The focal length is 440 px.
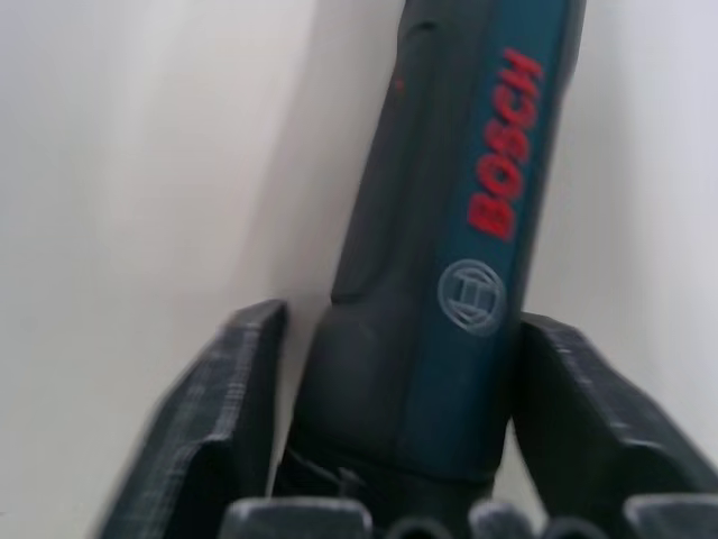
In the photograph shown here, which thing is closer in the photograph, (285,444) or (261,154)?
(285,444)

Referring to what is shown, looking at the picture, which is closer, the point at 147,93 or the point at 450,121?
the point at 450,121

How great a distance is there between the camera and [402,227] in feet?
0.250

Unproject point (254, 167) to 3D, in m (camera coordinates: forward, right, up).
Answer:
(0.102, -0.025, 0.023)

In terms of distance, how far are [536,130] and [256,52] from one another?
6.9 centimetres

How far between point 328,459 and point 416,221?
42 millimetres

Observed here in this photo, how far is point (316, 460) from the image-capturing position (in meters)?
0.073

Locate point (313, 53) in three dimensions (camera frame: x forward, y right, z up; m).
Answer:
(0.108, -0.012, 0.052)

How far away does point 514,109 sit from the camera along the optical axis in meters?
0.079

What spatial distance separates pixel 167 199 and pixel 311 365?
0.052 m

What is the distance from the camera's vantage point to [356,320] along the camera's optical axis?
7.6 centimetres

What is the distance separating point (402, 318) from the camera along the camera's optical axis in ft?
0.236

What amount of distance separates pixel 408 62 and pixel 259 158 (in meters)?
0.040

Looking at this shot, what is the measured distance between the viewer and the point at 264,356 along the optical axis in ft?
0.253

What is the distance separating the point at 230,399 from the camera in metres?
0.063

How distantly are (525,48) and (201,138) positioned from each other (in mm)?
72

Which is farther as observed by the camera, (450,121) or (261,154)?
(261,154)

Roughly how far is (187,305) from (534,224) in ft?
0.238

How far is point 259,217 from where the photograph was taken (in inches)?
3.94

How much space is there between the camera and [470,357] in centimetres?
7.2

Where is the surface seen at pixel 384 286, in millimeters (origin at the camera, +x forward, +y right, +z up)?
(75, 4, -3)
